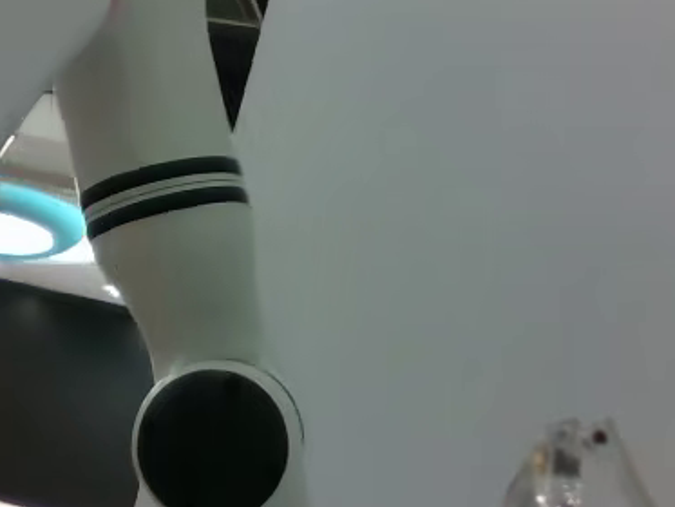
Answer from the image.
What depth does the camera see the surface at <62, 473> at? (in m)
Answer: 5.358 metres.
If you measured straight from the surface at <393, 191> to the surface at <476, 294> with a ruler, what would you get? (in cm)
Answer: 9.8 centimetres.
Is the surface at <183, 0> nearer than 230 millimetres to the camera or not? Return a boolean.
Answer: False
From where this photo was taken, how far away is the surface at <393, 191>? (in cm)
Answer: 80.0 centimetres.
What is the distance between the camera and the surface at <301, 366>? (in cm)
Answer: 78.3 centimetres.
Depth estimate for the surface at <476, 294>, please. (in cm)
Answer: 77.2 centimetres.
